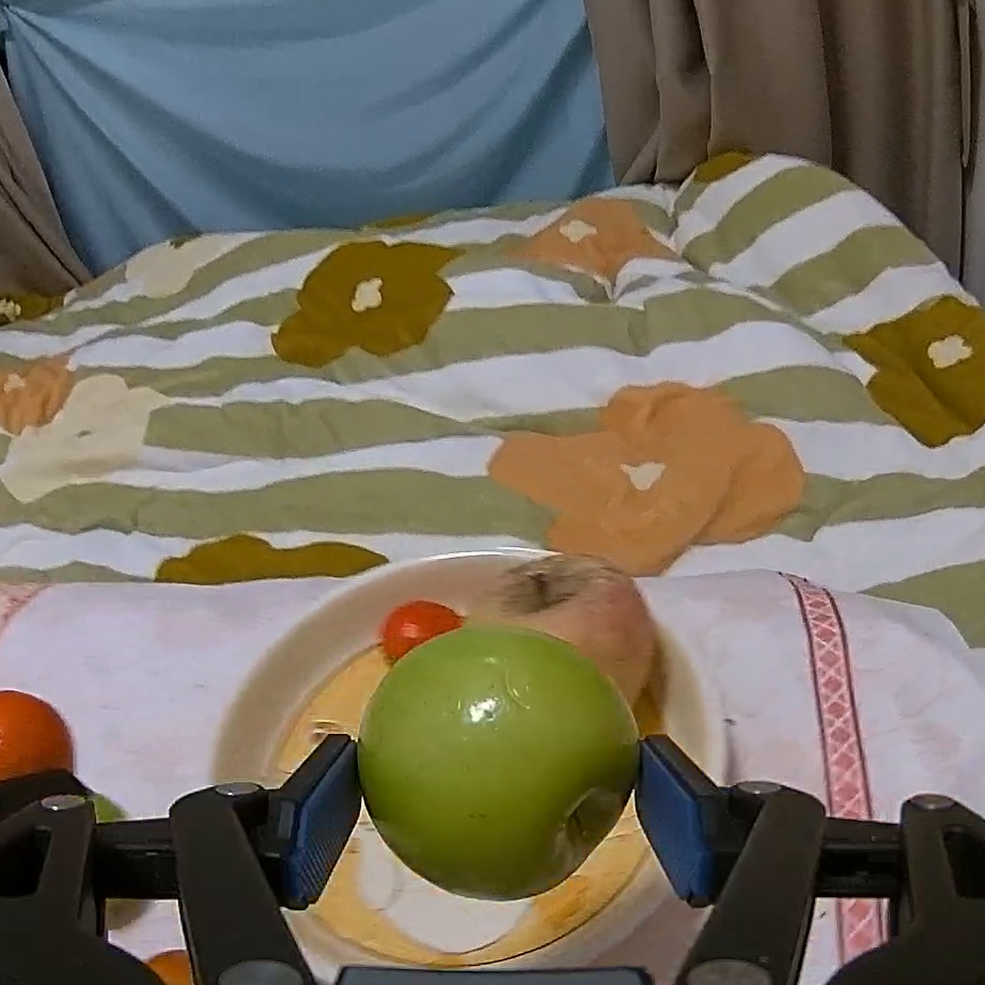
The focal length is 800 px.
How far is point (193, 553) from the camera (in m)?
0.743
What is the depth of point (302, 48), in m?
1.206
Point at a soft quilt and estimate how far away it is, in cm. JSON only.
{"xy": [732, 370], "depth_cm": 74.0}
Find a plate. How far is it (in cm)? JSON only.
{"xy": [375, 915], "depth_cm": 26.5}
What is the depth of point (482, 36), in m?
1.182
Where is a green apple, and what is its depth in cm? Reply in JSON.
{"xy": [500, 751], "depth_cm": 11.4}
